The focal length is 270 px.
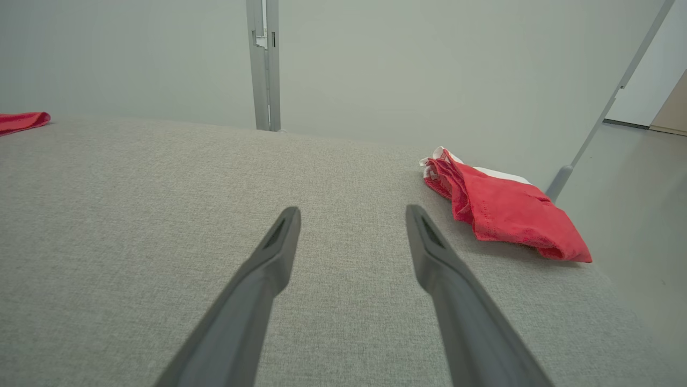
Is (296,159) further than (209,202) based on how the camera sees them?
Yes

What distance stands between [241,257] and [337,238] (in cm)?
8.9

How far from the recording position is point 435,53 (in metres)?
0.692

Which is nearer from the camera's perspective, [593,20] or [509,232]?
[509,232]

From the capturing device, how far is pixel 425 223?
0.309ft

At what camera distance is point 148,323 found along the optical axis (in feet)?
0.582

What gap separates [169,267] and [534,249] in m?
0.359

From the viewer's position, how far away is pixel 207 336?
2.27 inches

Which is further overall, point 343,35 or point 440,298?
point 343,35

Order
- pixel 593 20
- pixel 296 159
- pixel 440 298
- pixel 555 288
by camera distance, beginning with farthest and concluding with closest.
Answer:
pixel 593 20 → pixel 296 159 → pixel 555 288 → pixel 440 298

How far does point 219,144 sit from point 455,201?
0.333 m

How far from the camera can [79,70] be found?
0.709 m

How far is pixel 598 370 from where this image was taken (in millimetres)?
189

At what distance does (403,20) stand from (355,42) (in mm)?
129

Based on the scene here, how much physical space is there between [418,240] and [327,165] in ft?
0.970

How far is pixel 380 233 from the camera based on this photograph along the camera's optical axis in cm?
27.3

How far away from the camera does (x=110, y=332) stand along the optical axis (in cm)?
17.1

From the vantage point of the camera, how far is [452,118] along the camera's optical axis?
0.787 m

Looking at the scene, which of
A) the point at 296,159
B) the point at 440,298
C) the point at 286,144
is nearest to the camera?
the point at 440,298

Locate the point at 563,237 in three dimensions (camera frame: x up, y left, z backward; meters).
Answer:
(-0.044, -0.215, -0.252)

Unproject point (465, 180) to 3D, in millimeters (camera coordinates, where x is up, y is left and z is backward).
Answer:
(12, -126, -271)

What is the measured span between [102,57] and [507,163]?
1244mm

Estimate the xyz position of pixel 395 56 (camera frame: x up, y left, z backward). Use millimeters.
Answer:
(361, -139, -697)
